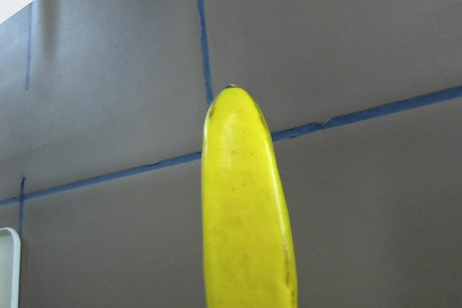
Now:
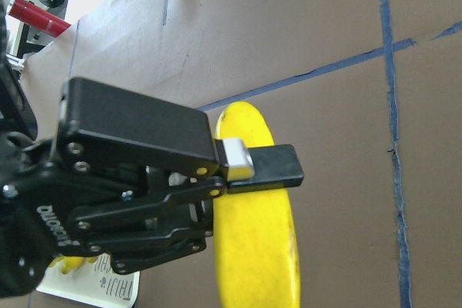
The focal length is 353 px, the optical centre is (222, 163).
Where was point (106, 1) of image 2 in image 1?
out of view
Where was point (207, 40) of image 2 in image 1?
[68, 115]
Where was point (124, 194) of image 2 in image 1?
out of view
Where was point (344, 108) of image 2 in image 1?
[183, 203]
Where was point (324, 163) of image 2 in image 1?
[170, 254]
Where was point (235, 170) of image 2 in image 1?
out of view
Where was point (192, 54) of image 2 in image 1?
[54, 127]
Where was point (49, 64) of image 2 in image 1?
out of view
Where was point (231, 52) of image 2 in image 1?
[90, 131]
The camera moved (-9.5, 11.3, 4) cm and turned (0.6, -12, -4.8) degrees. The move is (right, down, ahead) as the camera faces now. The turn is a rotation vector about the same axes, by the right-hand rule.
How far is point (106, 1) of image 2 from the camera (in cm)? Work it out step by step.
Match in image 1: out of view, so can't triangulate
Estimated depth ≈ 89.7 cm
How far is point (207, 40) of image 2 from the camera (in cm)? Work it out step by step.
Match in image 1: (68, 115)
Lens distortion: small
Without the rotation = (68, 115) rotated by (-0.6, 12, 4.8) degrees = (154, 113)
Parallax in y = 113 - 40 = 73 px
Pixels from centre = 113 - 163 = -50 px
Depth = (focal length × move down - pixels from centre × move ahead) / parallax = (353 × 11.3 - (-50) × 4) / 73 = (3988.9 - (-200)) / 73 = 4188.9 / 73 = 57.4 cm
